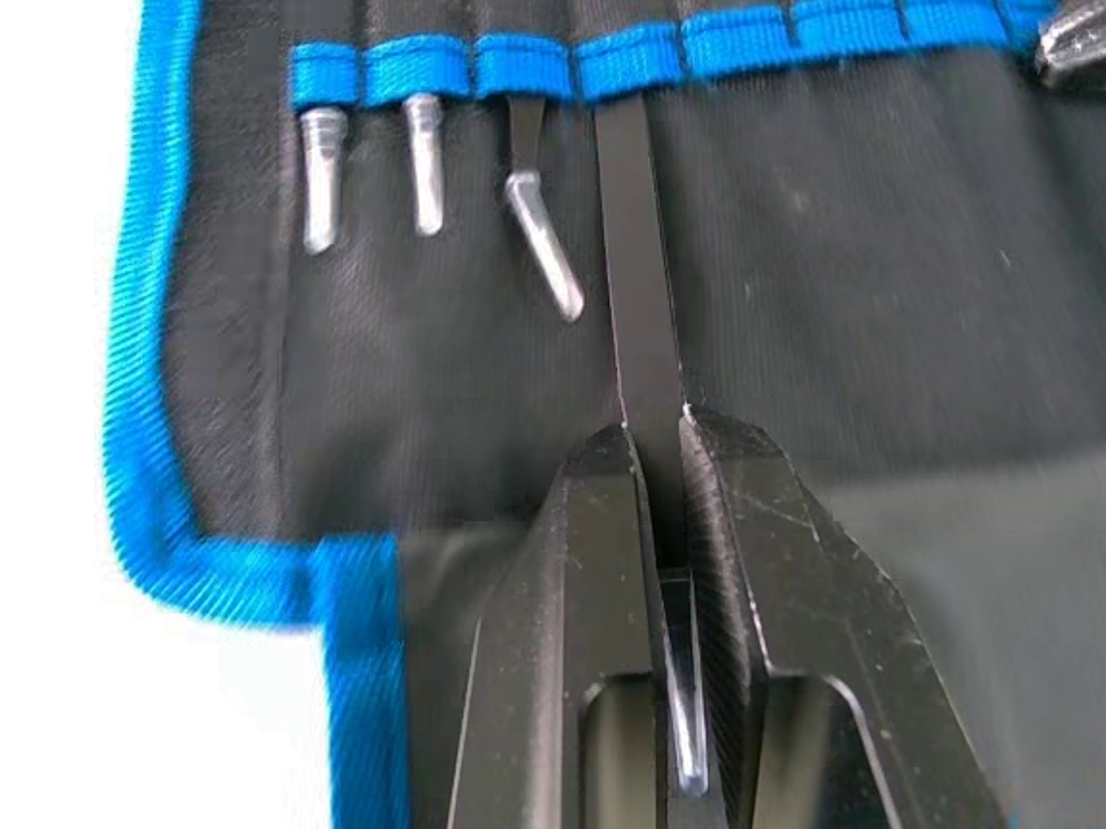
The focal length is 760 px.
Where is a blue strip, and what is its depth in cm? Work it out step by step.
Pixel: (324, 68)
Edges: (292, 76), (359, 72)
Size in the image = sqrt((359 - 292)**2 + (76 - 72)**2) = 67 px
Physical size ~ 1.1 cm
Depth = focal length * physical size / size in the image = 760 * 1.1 / 67 = 12.5 cm
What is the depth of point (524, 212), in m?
0.116
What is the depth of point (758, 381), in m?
0.110
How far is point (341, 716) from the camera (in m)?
0.094
